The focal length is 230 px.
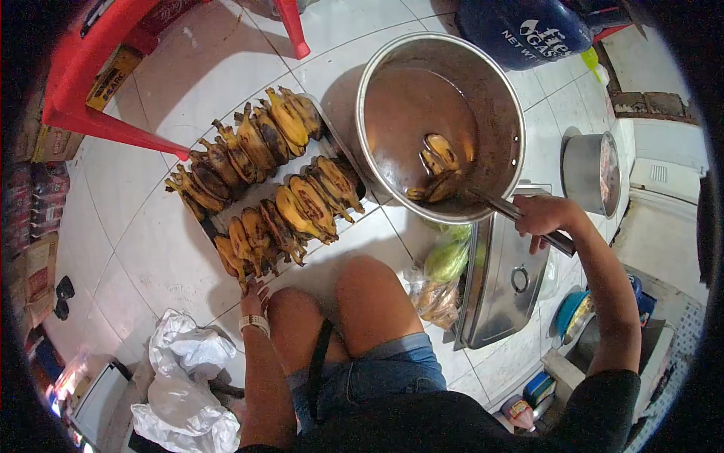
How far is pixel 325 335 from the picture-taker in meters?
0.42

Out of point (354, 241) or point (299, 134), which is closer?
point (299, 134)

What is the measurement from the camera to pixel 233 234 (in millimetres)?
405

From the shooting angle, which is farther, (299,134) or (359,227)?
(359,227)

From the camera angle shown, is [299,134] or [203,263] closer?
[299,134]

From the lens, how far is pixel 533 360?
0.87 meters

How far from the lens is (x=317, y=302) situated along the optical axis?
49.3 cm

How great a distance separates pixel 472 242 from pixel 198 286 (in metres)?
0.74

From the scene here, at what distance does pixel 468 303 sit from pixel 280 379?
1.664 ft

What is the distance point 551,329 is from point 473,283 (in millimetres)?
862

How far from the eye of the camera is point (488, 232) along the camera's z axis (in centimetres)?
49.1

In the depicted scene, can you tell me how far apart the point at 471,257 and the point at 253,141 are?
0.55m

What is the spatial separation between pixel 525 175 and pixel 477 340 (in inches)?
21.27

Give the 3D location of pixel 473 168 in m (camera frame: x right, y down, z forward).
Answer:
(0.260, -0.144, 0.481)

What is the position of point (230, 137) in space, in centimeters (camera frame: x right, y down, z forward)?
(-23.4, -16.4, 34.2)

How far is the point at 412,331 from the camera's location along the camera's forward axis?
1.343 feet

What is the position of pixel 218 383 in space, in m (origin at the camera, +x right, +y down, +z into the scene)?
(-0.545, 0.586, 0.611)

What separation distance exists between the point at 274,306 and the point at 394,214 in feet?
1.17

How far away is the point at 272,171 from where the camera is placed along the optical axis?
433 millimetres

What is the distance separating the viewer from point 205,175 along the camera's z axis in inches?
14.33

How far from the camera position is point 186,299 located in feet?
1.67
